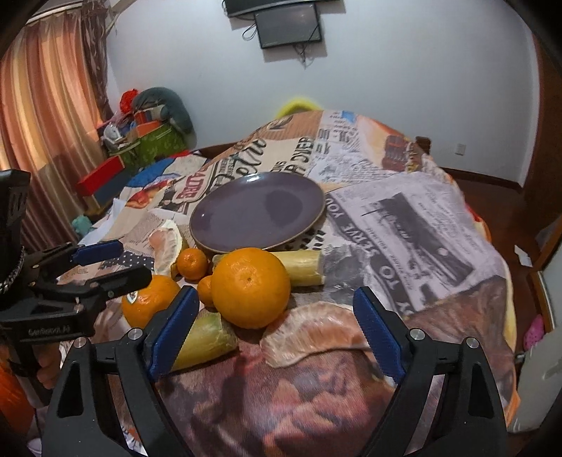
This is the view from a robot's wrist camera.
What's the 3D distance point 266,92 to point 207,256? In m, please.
Just about 1.435 meters.

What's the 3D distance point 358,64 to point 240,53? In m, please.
Just about 0.793 meters.

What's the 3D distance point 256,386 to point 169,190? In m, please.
Just about 0.401 meters.

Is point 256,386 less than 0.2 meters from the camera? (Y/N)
Y

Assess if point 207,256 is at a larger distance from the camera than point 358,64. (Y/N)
N

